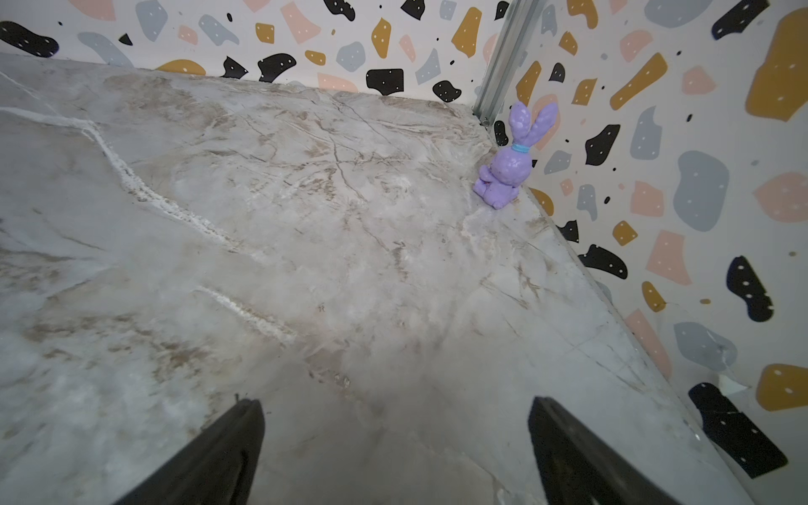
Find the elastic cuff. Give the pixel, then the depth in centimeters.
Not in view.

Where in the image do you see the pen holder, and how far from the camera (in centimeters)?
Not visible.

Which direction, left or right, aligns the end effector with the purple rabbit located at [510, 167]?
Right.

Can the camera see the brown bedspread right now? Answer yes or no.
No.

